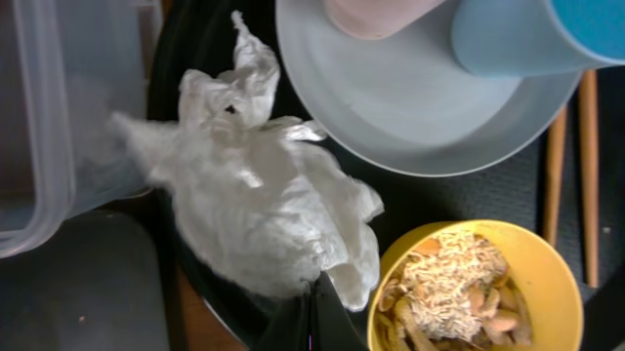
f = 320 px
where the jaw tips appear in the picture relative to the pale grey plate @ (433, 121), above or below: below
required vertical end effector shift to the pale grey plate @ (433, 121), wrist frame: up by 1.4 centimeters
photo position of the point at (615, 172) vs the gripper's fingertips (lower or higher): higher
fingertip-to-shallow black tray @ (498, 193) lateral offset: right by 12.7 centimeters
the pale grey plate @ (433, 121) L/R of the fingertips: right
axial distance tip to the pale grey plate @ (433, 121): 13.1 centimeters
